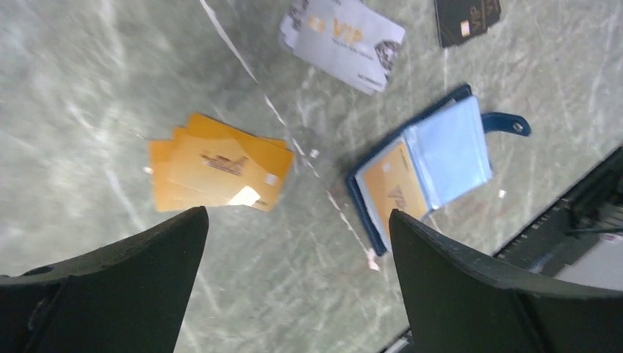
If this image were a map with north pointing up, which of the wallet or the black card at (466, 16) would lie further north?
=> the black card
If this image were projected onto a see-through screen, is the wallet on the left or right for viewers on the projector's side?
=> right
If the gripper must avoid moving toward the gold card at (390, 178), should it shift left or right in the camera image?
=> left
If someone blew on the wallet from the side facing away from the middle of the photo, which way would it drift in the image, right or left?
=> left
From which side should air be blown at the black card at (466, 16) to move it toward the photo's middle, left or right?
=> right
